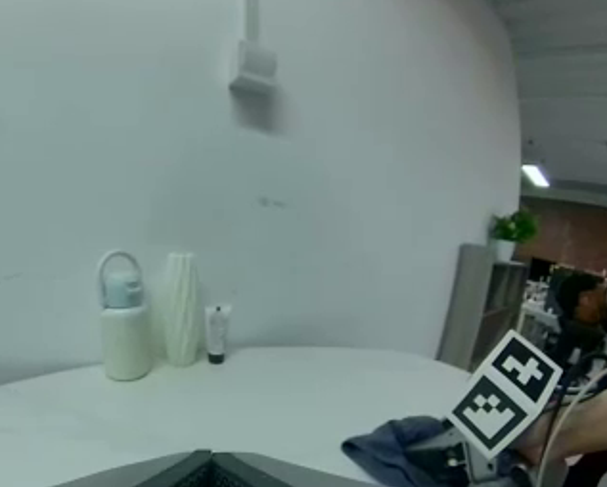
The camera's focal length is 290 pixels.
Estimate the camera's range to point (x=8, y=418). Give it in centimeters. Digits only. 20.5
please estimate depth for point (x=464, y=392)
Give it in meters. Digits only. 0.244
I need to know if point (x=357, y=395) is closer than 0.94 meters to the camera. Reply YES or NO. YES.
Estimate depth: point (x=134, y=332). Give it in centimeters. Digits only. 38.7
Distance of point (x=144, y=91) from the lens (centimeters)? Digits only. 44.5
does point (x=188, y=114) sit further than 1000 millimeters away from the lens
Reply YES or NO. NO.
